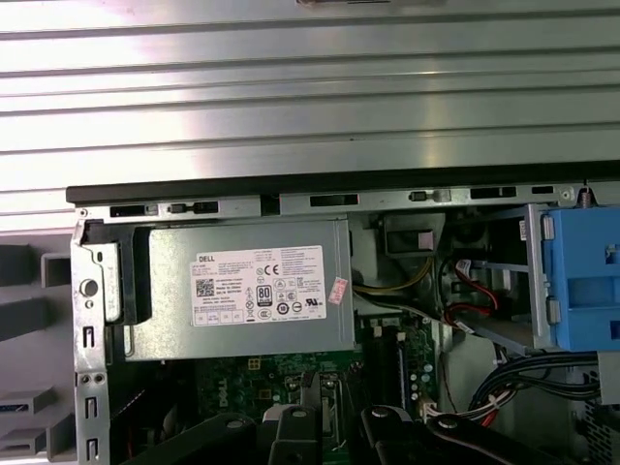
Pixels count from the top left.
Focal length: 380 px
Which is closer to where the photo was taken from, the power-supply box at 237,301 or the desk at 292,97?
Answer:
The power-supply box is closer.
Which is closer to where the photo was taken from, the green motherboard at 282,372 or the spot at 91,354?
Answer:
The spot at 91,354 is closer.
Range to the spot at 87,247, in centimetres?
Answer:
20.8 cm from the camera.
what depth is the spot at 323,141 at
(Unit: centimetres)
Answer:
Its depth is about 38.7 cm.
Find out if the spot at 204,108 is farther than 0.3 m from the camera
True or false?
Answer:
True
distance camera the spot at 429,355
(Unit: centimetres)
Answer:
About 36.4 cm.
